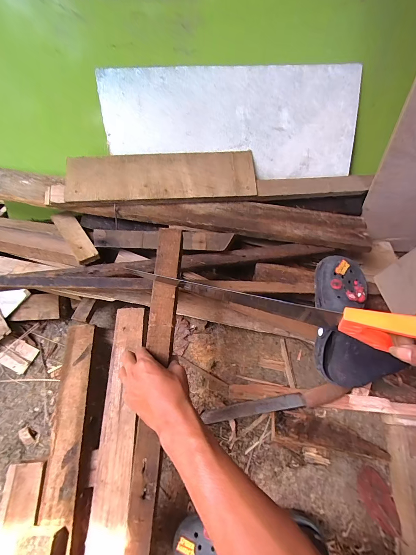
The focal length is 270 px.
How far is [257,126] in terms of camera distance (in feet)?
2.12

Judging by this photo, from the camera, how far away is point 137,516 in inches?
15.74

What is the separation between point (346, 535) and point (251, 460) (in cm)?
20.1

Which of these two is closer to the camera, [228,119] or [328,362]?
[328,362]

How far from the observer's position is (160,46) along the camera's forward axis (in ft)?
1.99

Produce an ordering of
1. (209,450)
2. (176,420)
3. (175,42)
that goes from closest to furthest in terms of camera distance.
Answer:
(209,450), (176,420), (175,42)

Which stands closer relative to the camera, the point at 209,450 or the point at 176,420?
the point at 209,450

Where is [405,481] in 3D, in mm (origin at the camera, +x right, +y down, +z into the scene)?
(360, 372, 490)

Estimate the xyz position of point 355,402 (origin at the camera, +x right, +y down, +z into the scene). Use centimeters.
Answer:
(31.9, 27.2, 58.1)

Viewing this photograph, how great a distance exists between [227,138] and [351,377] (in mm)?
579

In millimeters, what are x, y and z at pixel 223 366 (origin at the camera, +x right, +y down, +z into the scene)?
(37, 216, 647)

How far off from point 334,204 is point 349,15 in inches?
17.26

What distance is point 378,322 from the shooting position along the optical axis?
27.7 centimetres

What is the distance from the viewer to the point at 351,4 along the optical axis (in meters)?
0.61

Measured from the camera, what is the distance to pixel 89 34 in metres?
0.61

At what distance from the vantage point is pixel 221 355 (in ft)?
2.13

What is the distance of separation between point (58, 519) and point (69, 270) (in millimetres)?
445

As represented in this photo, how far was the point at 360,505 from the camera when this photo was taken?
0.51 metres

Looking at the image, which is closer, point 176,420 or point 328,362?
point 176,420

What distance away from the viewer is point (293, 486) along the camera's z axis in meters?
0.53

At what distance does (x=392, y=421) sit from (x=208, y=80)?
82.7 cm

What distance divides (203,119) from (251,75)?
0.14 metres

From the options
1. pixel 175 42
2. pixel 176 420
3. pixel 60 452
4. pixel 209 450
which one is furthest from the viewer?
pixel 175 42
